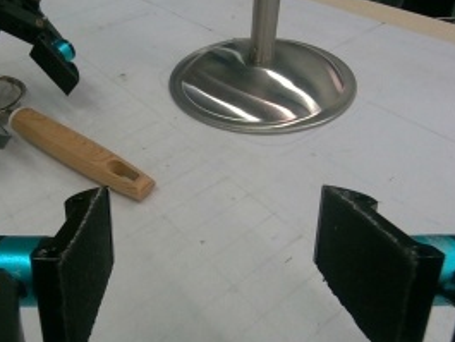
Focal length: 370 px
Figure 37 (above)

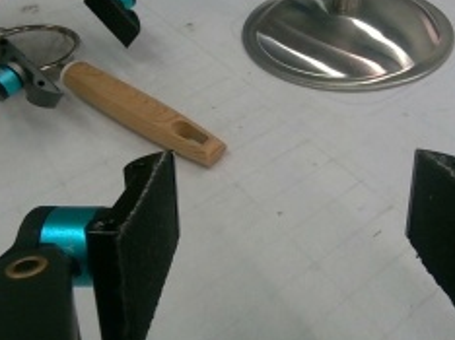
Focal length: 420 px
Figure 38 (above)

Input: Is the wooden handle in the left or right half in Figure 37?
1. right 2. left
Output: 2.
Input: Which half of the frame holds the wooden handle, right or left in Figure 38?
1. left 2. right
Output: 1.
